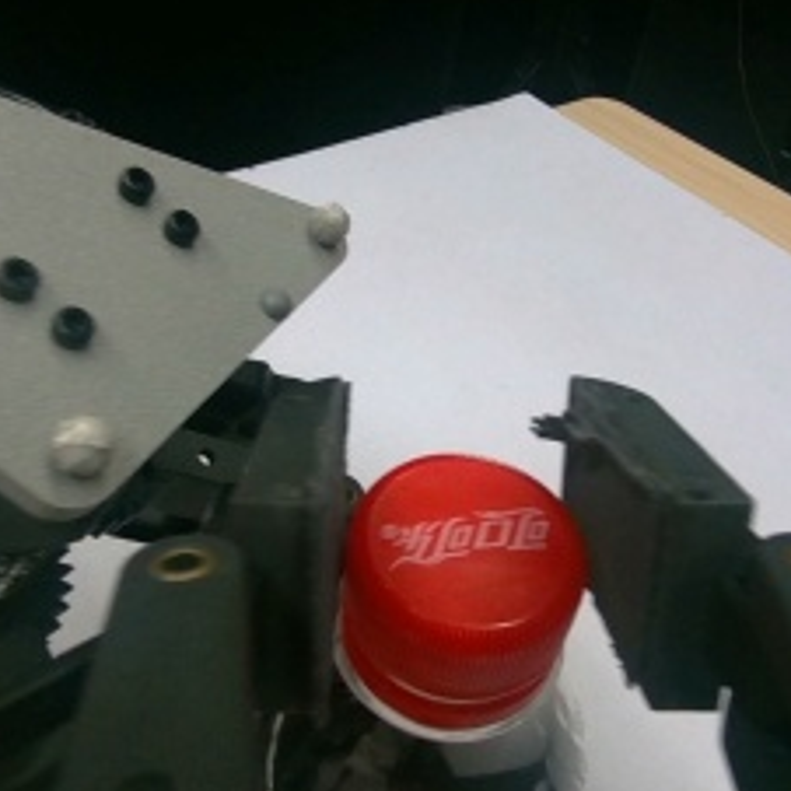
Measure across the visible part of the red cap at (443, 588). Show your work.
Actual size ≈ 2.8 cm
Opposite edges: (348, 557), (564, 629)
Apparent size = sqrt((564 - 348)^2 + (629 - 557)^2) = 228 px
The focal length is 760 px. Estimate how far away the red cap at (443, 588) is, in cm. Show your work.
Distance from the camera = focal length * actual size / apparent size = 760 * 2.8 / 228 = 9.3 cm
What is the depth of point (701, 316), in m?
0.417
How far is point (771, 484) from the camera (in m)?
0.336
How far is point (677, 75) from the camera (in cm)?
151.2
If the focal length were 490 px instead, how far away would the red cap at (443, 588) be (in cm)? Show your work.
Distance from the camera = focal length * actual size / apparent size = 490 * 2.8 / 228 = 6.0 cm
